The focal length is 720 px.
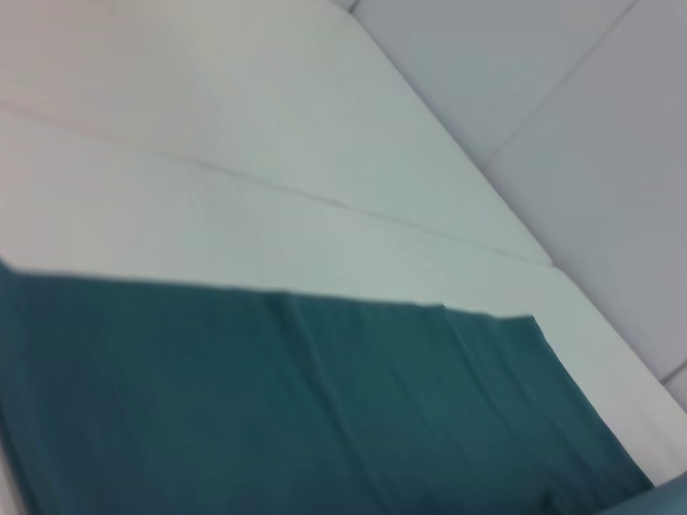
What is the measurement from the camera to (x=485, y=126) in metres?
1.073

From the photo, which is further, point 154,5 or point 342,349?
point 154,5

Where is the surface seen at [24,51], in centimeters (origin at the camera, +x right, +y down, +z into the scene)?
(-19.6, -12.6, 44.6)

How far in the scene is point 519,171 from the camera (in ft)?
3.395

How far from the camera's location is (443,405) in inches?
18.81

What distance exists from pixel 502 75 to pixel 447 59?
0.100 metres

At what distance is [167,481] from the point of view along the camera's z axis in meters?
0.280

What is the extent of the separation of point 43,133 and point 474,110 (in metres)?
0.789

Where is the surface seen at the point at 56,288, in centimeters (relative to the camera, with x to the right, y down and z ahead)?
(-12.6, 1.4, 31.6)

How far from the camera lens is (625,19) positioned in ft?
3.144

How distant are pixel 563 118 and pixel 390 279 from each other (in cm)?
54.6

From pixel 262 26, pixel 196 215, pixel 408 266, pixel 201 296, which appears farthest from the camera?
pixel 262 26

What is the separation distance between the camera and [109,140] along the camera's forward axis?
0.439 m

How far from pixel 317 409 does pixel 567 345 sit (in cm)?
43.7

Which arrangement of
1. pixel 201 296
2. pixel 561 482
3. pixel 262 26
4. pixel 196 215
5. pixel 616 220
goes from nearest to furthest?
pixel 201 296 → pixel 196 215 → pixel 561 482 → pixel 262 26 → pixel 616 220

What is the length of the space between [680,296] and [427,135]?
1.245 feet

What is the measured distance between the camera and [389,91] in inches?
40.83

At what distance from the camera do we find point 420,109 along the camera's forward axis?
1.094 meters

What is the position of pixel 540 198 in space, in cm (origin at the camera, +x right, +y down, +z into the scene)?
(27.2, -8.1, 101.1)

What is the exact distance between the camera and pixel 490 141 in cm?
106.5

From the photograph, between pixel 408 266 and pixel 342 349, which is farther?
pixel 408 266

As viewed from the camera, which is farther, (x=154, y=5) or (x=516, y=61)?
(x=516, y=61)

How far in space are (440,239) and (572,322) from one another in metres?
0.207
